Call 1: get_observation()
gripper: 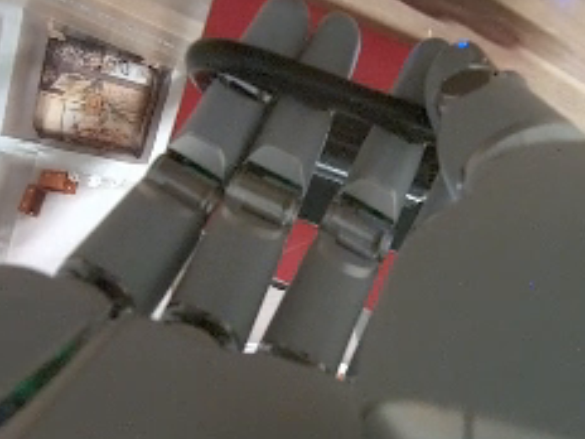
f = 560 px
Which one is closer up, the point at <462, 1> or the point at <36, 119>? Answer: The point at <462, 1>
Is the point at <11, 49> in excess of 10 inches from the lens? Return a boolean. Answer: True
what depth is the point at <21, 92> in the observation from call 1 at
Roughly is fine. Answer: 28 inches
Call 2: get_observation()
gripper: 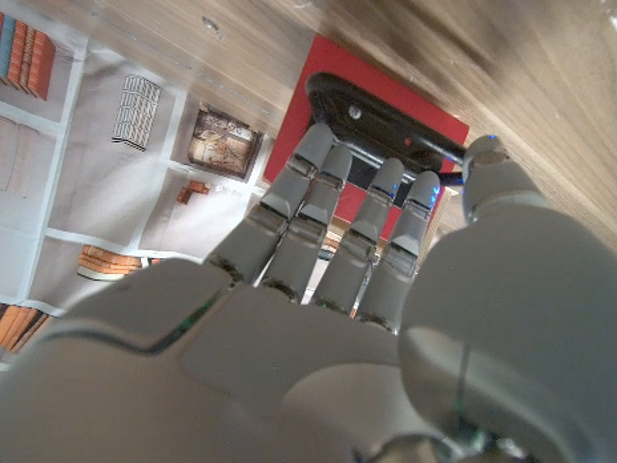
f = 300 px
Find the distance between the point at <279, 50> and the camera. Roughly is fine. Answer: 9 inches
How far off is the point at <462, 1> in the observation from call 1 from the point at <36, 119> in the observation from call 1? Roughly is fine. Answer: 27 inches
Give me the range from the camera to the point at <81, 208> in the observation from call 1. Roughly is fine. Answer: 29 inches
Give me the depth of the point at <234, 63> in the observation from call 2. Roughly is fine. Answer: 13 inches
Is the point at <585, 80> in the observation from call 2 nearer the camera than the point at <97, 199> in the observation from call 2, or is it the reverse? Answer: The point at <585, 80> in the observation from call 2
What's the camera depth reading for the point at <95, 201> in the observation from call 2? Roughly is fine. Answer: 28 inches
